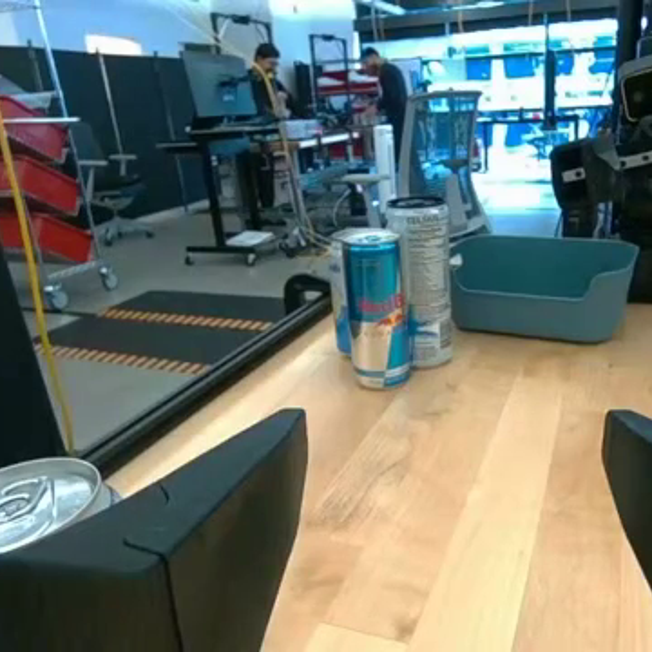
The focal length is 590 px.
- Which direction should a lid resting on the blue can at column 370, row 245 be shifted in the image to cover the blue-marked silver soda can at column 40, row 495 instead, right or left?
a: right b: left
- b
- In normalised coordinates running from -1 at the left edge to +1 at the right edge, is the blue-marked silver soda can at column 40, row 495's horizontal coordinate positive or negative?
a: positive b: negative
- b
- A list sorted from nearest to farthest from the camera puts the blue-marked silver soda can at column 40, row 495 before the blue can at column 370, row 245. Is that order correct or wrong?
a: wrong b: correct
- b
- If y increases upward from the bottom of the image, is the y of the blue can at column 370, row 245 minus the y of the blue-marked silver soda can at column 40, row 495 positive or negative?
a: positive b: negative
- a
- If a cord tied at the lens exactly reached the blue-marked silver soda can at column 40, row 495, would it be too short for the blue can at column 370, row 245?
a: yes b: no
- a
